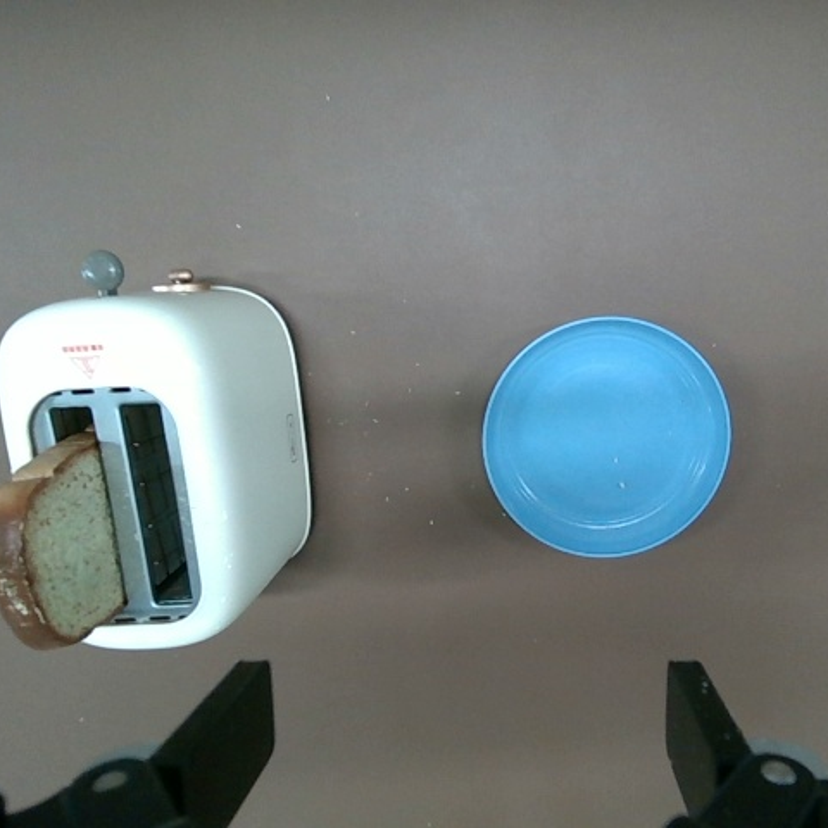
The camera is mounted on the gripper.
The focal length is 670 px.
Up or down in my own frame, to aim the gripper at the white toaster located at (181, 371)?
Up.
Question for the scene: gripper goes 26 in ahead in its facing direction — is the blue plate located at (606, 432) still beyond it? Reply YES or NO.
NO.
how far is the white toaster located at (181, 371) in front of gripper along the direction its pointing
9.1 in.
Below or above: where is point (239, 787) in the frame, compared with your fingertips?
Below.
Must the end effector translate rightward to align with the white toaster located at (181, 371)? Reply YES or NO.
NO.
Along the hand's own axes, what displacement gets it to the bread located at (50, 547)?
Left: 9.4 in; down: 0.9 in; forward: 7.5 in.
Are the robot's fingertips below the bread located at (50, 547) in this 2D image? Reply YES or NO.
YES.
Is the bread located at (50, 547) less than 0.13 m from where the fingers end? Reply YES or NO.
NO.
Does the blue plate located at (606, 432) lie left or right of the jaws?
Right.
